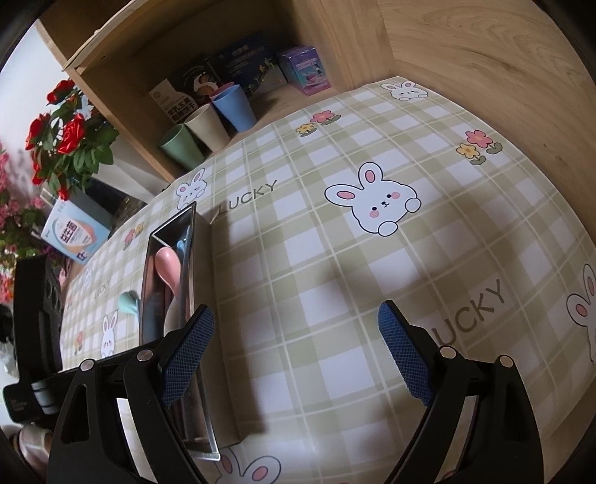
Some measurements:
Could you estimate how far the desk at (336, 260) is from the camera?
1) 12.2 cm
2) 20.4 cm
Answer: 2
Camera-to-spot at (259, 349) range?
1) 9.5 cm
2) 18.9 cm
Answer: 2
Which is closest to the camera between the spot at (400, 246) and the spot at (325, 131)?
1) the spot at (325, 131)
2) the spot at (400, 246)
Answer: 2
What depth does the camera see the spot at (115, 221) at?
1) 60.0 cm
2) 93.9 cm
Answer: 1
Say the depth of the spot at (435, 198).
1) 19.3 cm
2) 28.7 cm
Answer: 1
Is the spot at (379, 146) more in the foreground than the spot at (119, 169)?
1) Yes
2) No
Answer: 1
